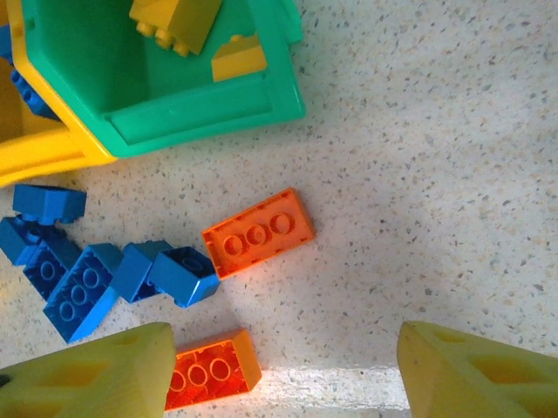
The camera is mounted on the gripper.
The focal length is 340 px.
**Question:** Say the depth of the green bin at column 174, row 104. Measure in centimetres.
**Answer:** 17.8 cm

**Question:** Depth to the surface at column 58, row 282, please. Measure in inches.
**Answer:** 9.3 in

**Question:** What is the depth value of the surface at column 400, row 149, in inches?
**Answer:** 7.3 in

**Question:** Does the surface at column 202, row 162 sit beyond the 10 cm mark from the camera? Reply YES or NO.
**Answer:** YES

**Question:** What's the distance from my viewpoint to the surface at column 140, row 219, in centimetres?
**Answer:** 23.9 cm

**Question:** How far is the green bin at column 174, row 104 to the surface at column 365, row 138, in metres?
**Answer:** 0.105 m

